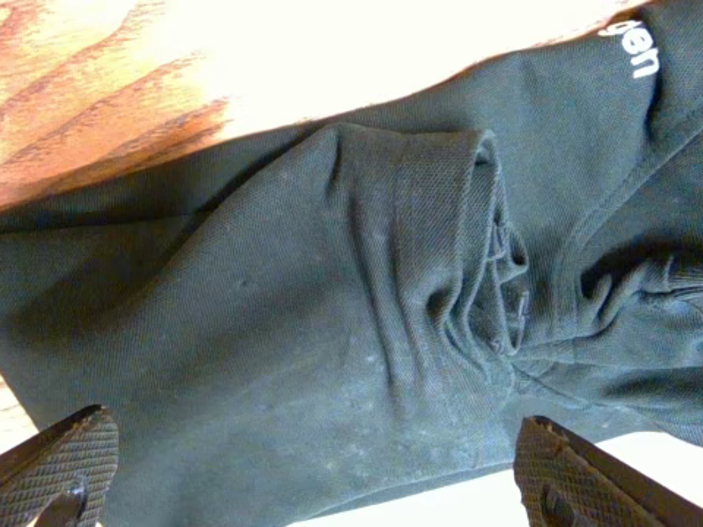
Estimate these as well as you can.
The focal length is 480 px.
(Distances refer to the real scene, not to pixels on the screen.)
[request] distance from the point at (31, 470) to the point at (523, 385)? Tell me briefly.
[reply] Just about 188 mm.
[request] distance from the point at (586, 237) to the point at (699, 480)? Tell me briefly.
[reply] Just about 231 mm.
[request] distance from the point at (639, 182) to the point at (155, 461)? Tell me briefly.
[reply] Just about 221 mm.
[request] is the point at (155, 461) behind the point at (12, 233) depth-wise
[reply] Yes.
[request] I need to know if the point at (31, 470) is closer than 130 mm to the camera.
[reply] Yes.
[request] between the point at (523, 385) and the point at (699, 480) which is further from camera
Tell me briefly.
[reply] The point at (699, 480) is farther.
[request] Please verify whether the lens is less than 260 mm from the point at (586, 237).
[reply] Yes.
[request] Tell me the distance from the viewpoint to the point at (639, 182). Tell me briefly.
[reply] Depth: 180 mm.
